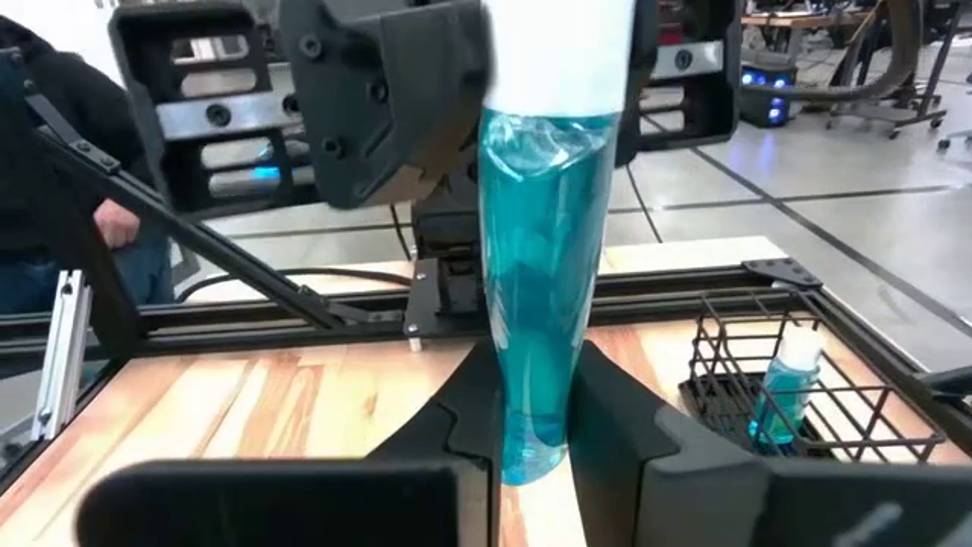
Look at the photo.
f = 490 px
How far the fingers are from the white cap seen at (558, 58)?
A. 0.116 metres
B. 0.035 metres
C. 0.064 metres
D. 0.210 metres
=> C
